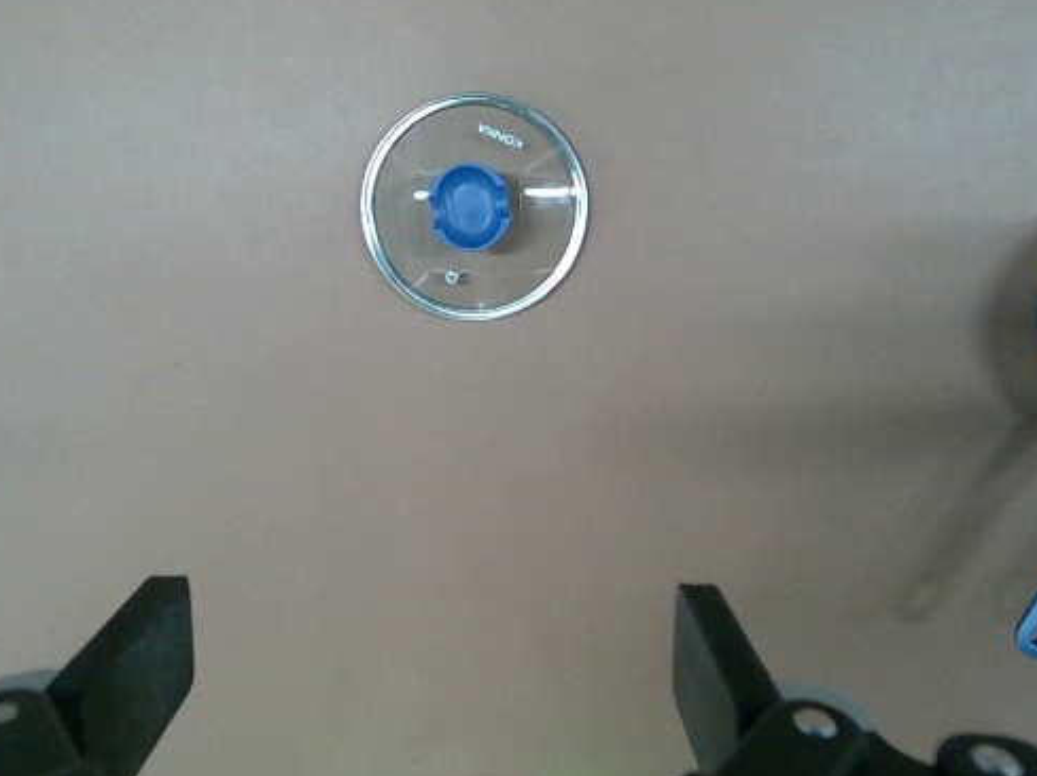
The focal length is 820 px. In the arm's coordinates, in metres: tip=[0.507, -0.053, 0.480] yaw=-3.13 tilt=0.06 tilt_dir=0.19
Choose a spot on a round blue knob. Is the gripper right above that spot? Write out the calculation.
Round blue knob: pixel (471, 210)
Spot straight below the gripper: (509, 338)
Error right in the image: about -0.023 m
Error up in the image: about 0.098 m
Image right, in the arm's axes = (cos(yaw), sin(yaw)) = (cos(-3.13), sin(-3.13)) = (-1.000, -0.012)
Image up, in the arm's axes = (-sin(yaw), cos(yaw)) = (0.012, -1.000)
Move = error right * image right + error up * image up = -0.023 * (-1.000, -0.012) + 0.098 * (0.012, -1.000) = (0.024, -0.098) m
Target = tip + move = (0.507, -0.053) + (0.024, -0.098) = (0.531, -0.151) m
Length of the move = sqrt(0.024^2 + (-0.098)^2) = 0.101 m
Lined up (within 0.02 m)? 0.101 >= 0.02, so no
